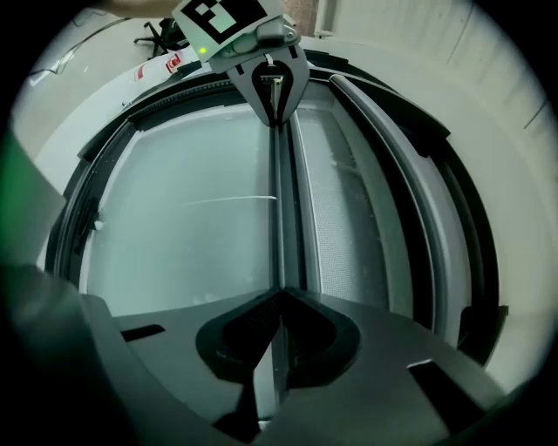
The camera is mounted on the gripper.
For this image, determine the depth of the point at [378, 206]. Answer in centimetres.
Approx. 18.6 cm
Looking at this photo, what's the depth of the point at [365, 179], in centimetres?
Approx. 21.9 cm
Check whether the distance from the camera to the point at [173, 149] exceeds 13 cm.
Yes
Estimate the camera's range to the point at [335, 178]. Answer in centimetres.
Approx. 23.9 cm
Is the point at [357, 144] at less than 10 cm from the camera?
No
